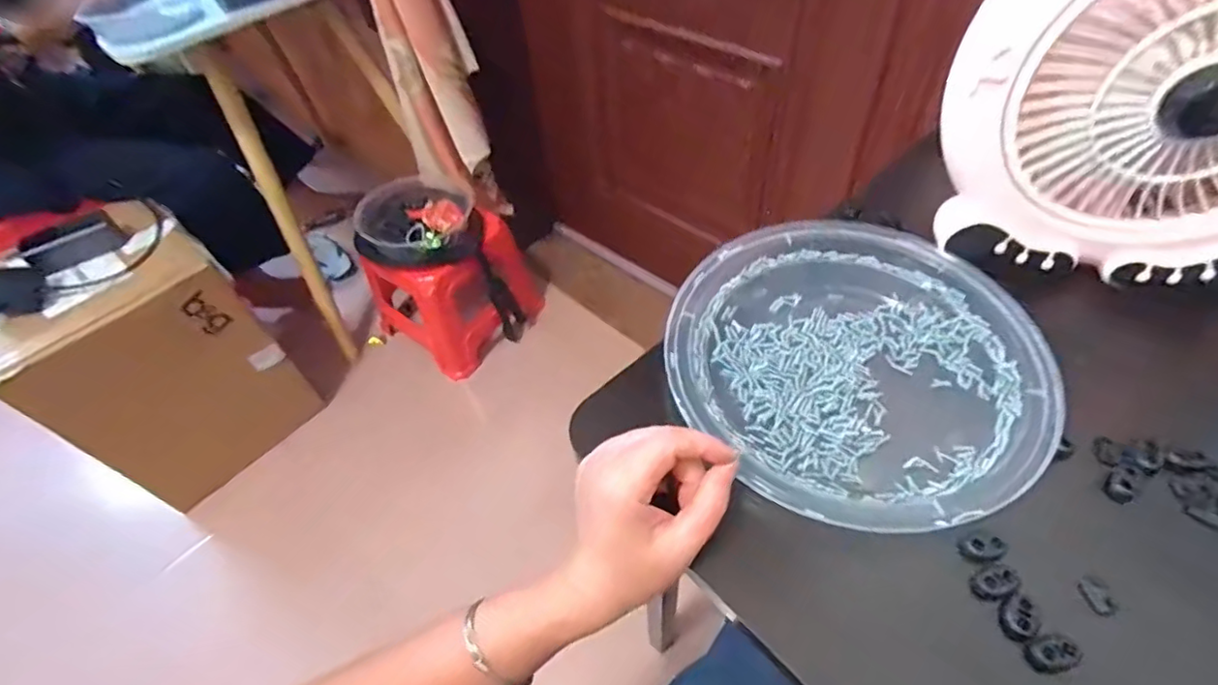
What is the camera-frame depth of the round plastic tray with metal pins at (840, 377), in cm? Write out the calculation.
Edges: (667, 382), (1064, 382)
Actual size across the line of sight ≈ 26.0 cm
Size in the image = 1064 - 667 = 397 px
Focal length ≈ 590 px
Distance = focal length × actual size / size in the image = 590 × 26.0 / 397 = 38.6 cm
